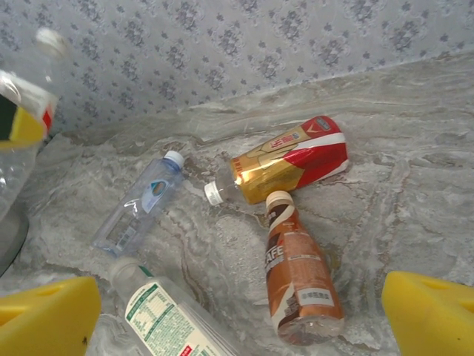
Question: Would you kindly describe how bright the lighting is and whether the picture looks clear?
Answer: The scene is evenly lit with soft, slightly dim light, and the picture is reasonably clear though a little soft.

Question: In the real world, how long is the bluish bottle near (137, 208)? A rough figure will do.
Answer: 18 cm

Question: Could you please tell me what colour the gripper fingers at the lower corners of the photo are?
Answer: The gripper fingers are yellow.

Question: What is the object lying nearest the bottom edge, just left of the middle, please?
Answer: A bottle with a white and green label

